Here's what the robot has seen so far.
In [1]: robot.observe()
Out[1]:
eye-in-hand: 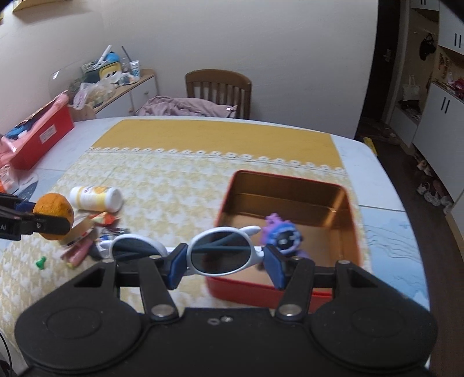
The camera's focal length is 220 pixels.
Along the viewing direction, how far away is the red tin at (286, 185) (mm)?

336 mm

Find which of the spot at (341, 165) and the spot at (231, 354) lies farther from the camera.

the spot at (341, 165)

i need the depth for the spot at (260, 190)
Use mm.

356 mm

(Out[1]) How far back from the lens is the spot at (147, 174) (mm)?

433 mm

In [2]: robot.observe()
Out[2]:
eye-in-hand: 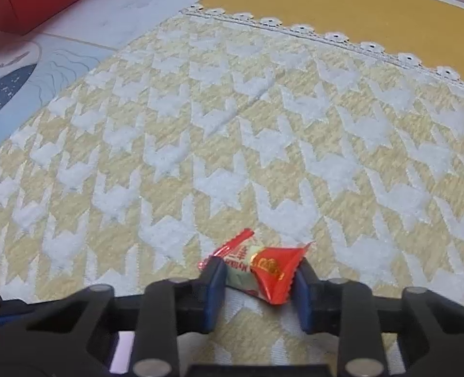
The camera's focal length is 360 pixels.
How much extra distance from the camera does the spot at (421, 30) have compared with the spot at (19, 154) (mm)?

40 mm

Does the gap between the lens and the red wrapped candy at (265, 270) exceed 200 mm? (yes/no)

no

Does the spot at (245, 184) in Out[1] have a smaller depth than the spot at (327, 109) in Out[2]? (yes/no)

no

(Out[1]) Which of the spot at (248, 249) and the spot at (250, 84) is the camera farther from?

the spot at (250, 84)

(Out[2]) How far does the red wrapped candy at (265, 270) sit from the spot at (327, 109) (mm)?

147 mm

